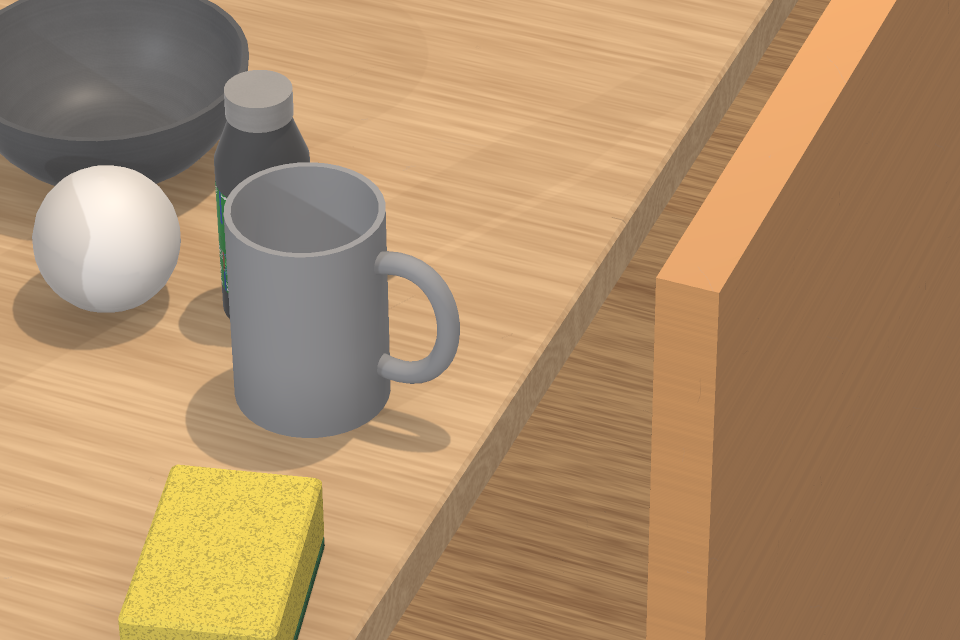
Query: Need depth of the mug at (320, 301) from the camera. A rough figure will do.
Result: From the viewpoint of this photo, the mug at (320, 301) is 5 ft away.
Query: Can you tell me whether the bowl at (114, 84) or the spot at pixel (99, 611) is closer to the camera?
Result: Out of the bowl at (114, 84) and the spot at pixel (99, 611), closest to the camera is the spot at pixel (99, 611).
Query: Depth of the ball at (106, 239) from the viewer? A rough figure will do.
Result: The distance between the camera and the ball at (106, 239) comes out to 5 ft.
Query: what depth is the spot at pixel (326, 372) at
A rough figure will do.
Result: The spot at pixel (326, 372) lies at roughly 5 ft from the camera.
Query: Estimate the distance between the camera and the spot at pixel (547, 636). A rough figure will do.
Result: In this image, the depth of the spot at pixel (547, 636) is roughly 9 ft.
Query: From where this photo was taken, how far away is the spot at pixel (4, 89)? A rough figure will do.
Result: Judging by eye, the spot at pixel (4, 89) is 6 ft from the camera.
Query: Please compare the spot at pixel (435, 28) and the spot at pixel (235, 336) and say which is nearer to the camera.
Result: Looking at the spot at pixel (435, 28) and the spot at pixel (235, 336), the camera sits closer to the spot at pixel (235, 336).
